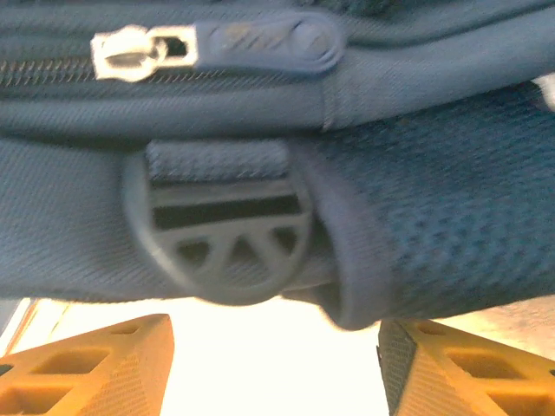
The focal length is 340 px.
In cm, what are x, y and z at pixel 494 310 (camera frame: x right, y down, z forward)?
(9.4, 4.5, 14.5)

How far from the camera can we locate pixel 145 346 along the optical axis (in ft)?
0.248

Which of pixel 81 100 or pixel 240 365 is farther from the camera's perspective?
pixel 240 365

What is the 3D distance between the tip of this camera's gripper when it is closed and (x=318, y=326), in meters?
0.099

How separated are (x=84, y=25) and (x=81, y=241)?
3.9 cm

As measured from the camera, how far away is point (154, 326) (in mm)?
81

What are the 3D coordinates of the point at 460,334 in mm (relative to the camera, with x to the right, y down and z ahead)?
(42, 29, 77)

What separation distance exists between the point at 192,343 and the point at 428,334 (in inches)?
7.28

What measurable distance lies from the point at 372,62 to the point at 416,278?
0.144 ft

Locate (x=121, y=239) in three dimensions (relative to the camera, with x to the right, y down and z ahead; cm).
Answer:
(-2.9, 0.6, 6.3)

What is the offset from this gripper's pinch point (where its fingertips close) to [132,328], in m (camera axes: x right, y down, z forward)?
(-0.035, -0.005, -0.013)

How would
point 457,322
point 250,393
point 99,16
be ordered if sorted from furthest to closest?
point 250,393 → point 457,322 → point 99,16

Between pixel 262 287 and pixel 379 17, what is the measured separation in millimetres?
60

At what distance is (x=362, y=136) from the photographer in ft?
0.248

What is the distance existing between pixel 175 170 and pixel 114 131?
14 mm

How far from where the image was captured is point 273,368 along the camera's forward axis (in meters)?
0.190

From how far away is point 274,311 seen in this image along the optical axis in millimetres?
203

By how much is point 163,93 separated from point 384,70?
1.74 inches

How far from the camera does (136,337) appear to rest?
0.075 m

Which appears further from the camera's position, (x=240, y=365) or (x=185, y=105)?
(x=240, y=365)

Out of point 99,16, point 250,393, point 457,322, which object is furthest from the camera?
point 250,393

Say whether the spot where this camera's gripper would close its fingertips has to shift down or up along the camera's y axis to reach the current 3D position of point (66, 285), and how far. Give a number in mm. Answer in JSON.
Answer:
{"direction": "up", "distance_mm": 20}

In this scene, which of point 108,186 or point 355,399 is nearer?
point 108,186

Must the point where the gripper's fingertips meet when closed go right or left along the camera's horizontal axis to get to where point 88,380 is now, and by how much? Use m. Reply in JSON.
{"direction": "left", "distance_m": 0.034}

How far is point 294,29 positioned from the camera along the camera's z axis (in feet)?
0.211

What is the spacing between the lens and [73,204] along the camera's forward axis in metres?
0.062

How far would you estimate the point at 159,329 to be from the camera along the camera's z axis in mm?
84
